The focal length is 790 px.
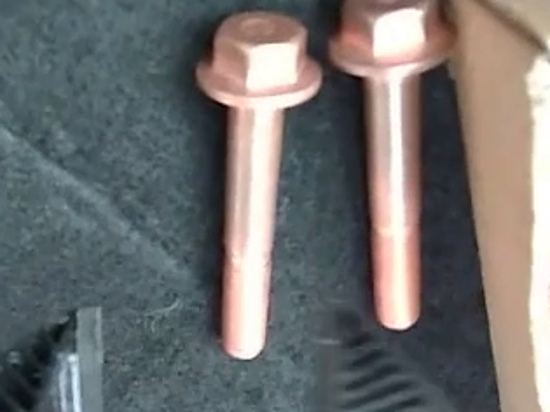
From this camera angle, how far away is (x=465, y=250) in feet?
0.613

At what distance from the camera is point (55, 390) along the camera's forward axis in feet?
0.378

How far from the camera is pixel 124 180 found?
15.9 centimetres

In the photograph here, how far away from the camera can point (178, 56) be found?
0.150m

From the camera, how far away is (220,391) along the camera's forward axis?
186 mm

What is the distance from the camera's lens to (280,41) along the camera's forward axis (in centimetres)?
14.4

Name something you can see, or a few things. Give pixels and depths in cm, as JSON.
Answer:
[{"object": "cardboard box", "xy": [503, 114], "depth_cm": 14.6}]

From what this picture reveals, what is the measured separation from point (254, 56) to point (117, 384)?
85mm

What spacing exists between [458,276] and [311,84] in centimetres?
6.6

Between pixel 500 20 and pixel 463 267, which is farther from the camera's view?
pixel 463 267

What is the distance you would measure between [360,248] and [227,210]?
3.2cm

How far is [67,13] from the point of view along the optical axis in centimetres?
14.2

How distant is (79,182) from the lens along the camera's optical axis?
157 mm

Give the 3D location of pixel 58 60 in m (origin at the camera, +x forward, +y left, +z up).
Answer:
(0.146, 0.040, 0.028)

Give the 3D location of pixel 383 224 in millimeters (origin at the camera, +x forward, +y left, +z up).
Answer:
(172, -22, -4)
